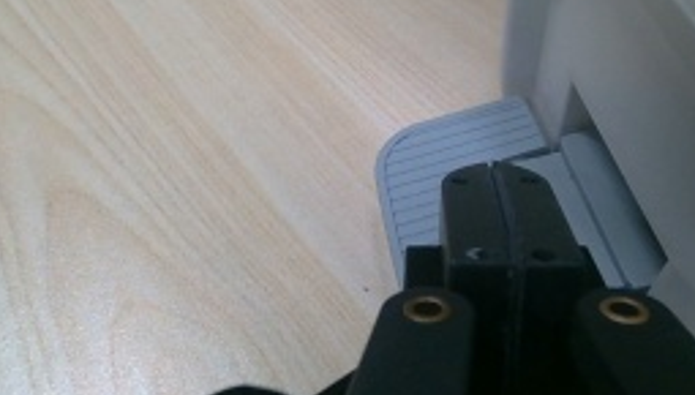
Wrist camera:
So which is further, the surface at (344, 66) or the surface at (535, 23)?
The surface at (344, 66) is farther.
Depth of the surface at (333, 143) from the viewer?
Roughly 5.8 inches from the viewpoint.
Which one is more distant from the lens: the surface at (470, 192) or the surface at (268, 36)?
The surface at (268, 36) is deeper.
